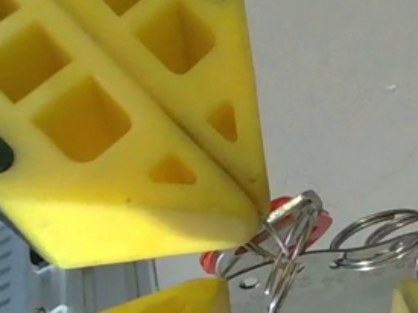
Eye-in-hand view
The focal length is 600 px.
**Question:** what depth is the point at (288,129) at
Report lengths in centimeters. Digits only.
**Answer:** 34.5

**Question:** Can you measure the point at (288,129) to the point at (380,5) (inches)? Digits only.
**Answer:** 3.8

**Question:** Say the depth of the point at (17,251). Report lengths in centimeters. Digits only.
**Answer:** 42.0

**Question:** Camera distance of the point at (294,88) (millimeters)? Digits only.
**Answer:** 355

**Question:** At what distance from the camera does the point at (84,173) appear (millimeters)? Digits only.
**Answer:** 86

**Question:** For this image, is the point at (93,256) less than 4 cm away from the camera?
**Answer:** no

